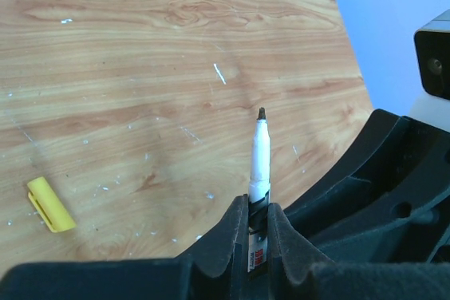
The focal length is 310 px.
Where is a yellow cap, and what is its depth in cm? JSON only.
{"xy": [43, 197], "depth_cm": 21.2}
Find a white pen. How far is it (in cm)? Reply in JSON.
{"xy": [259, 186], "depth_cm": 13.9}
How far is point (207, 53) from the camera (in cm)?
35.6
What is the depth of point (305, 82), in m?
0.484
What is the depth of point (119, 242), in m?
0.248
